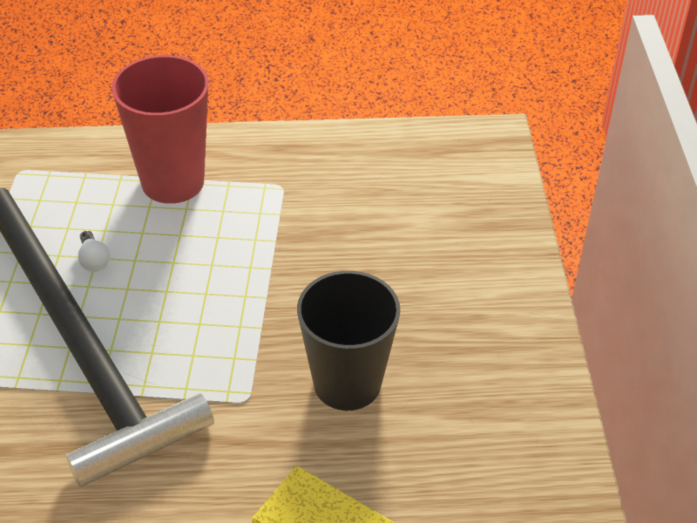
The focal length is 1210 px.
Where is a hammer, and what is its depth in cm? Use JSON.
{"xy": [97, 367], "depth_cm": 94.4}
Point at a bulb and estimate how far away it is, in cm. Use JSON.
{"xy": [92, 253], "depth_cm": 102.9}
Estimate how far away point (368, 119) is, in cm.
119.5
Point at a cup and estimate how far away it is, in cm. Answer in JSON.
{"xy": [348, 322], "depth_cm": 95.9}
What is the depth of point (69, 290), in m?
1.007
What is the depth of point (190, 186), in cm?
109.9
